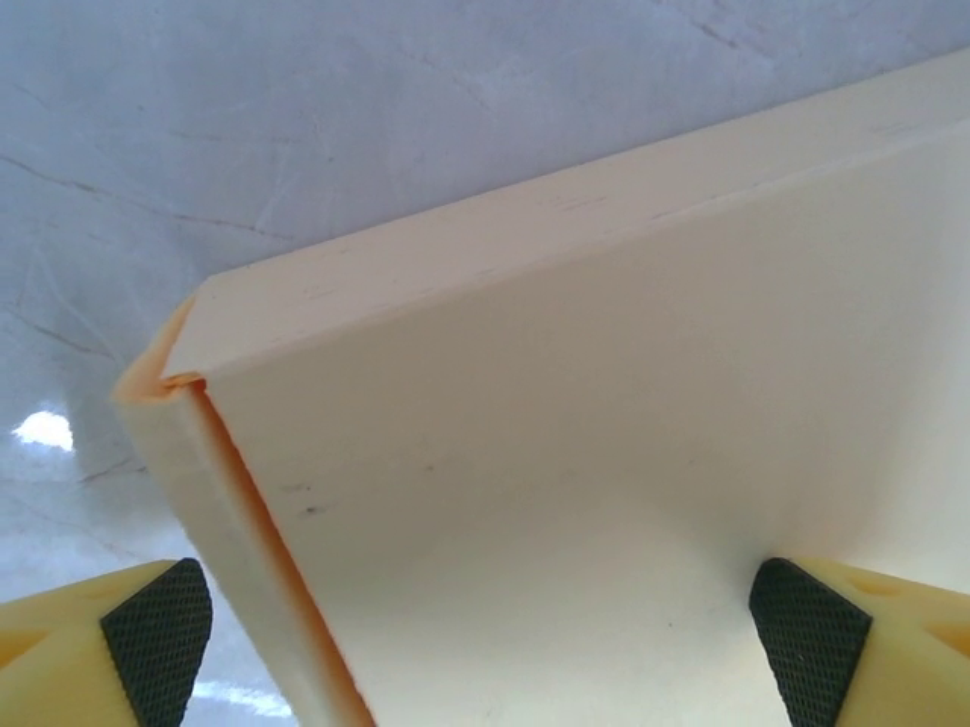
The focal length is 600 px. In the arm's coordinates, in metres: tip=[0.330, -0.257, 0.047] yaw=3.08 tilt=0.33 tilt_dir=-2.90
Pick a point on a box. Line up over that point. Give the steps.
Box: pixel (607, 455)
Spot straight below the gripper: (481, 590)
Offset right in the picture ~ 0.012 m
Offset up in the picture ~ 0.029 m
Picture right, in the arm's axes = (cos(yaw), sin(yaw)) = (cos(3.08), sin(3.08)) = (-0.998, 0.062)
Picture up, in the arm's axes = (-sin(yaw), cos(yaw)) = (-0.062, -0.998)
Move = offset right * picture right + offset up * picture up = 0.012 * (-0.998, 0.062) + 0.029 * (-0.062, -0.998) = (-0.014, -0.028) m
New position = tip + move = (0.330, -0.257) + (-0.014, -0.028) = (0.316, -0.285) m
Length of the move = sqrt((-0.014)**2 + (-0.028)**2) = 0.031 m
Lined up already (within 0.02 m)? 0.031 >= 0.02, so no
